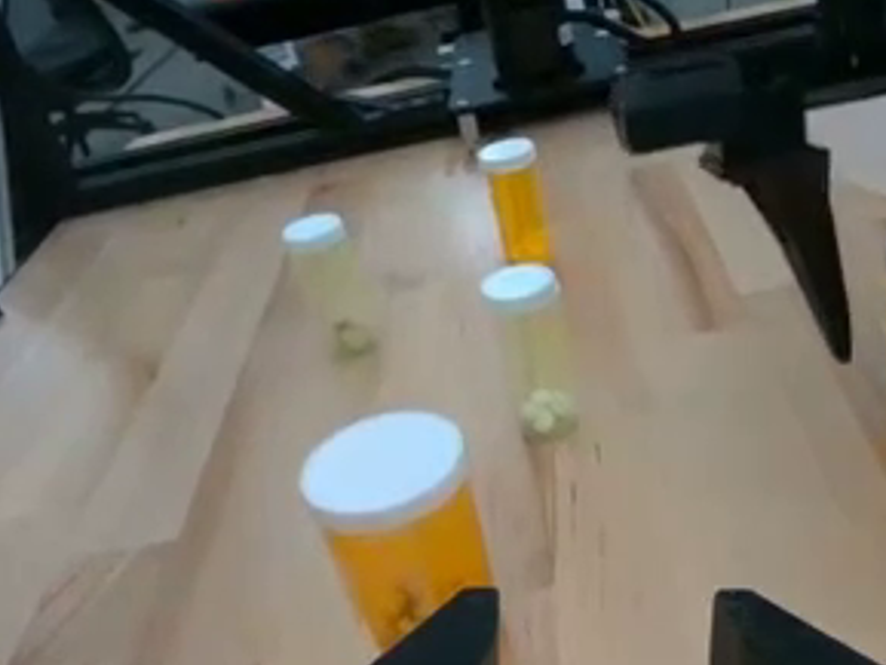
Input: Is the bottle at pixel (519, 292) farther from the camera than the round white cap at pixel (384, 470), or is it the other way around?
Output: The bottle.
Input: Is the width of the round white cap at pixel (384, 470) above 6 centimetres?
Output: No.
